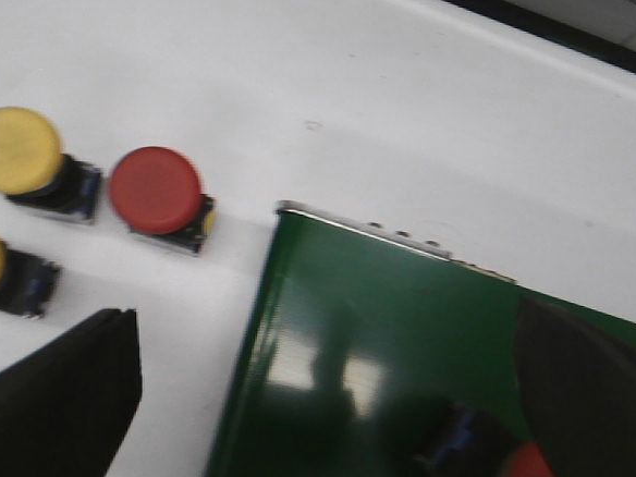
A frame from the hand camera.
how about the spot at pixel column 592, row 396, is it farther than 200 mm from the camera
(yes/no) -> No.
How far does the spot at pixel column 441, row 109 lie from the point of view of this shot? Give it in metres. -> The camera sees the spot at pixel column 441, row 109 at a depth of 0.338 m.
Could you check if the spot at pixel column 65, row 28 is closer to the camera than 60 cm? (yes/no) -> Yes.
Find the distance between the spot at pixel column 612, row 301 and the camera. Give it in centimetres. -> Relative to the camera, the spot at pixel column 612, row 301 sits at a depth of 32.8 cm.
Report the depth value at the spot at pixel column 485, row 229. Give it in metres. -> Seen from the camera, the spot at pixel column 485, row 229 lies at a depth of 0.325 m.
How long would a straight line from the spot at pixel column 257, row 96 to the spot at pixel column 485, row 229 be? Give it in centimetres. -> The spot at pixel column 257, row 96 and the spot at pixel column 485, row 229 sit about 16.0 cm from each other.
